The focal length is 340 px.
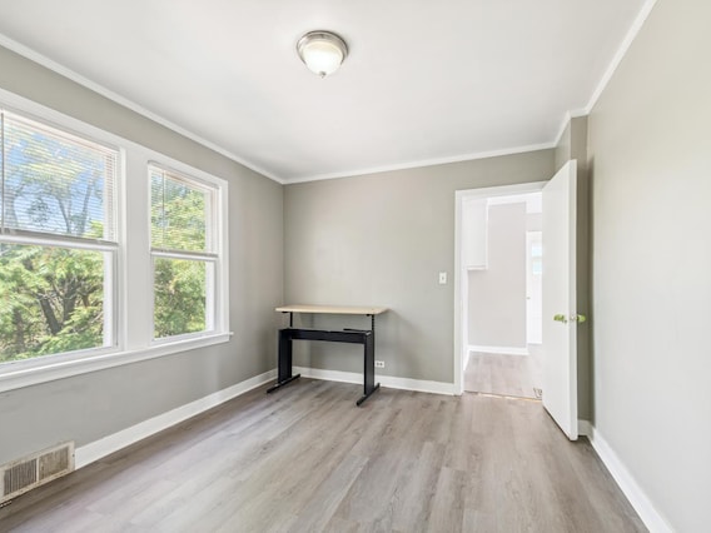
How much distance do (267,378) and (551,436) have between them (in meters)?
2.91

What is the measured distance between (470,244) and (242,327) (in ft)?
12.3

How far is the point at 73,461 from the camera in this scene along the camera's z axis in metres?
2.11

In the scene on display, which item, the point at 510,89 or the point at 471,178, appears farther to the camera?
the point at 471,178

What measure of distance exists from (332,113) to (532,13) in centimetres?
145

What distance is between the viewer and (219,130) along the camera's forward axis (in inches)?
118

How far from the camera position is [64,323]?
215cm

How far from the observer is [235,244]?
3.58m

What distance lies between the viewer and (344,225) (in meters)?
4.10

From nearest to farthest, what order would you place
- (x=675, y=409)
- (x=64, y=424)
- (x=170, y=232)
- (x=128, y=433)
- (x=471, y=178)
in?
(x=675, y=409), (x=64, y=424), (x=128, y=433), (x=170, y=232), (x=471, y=178)

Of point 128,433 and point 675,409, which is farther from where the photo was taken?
point 128,433

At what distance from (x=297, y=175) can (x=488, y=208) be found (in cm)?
340

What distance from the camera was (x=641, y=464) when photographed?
1765 millimetres

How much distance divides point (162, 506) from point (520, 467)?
215 cm

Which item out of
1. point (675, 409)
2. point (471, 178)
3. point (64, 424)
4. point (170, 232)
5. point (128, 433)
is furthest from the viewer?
point (471, 178)

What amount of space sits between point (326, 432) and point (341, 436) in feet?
0.45

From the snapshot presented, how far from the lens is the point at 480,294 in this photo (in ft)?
19.1

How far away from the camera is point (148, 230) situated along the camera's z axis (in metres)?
2.64

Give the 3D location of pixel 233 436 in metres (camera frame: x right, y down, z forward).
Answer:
(-0.96, 1.33, 2.63)

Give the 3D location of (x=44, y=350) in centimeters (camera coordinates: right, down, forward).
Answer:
(-191, 52, 205)

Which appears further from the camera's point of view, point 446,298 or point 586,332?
point 446,298

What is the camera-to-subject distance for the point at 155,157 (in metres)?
2.72

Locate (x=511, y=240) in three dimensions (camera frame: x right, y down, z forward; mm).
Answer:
(2628, -434, 5730)
